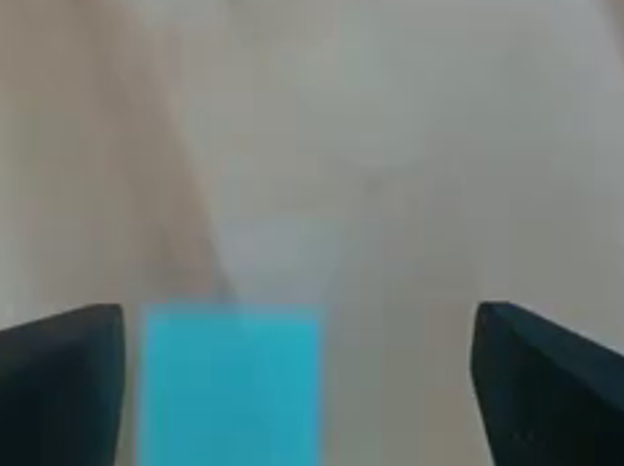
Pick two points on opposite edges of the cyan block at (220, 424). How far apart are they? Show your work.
Real size ≈ 3.0 cm
Edge pixels: (140, 424), (318, 424)
Size in the image = 318 − 140 = 178 px
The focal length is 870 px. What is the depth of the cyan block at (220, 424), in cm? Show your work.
Depth = focal length × real size / size in the image = 870 × 3.0 / 178 = 14.7 cm
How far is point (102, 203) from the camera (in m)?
0.165
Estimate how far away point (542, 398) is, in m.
0.087
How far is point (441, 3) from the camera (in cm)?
17.2
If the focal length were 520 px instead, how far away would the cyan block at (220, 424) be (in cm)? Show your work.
Depth = focal length × real size / size in the image = 520 × 3.0 / 178 = 8.8 cm
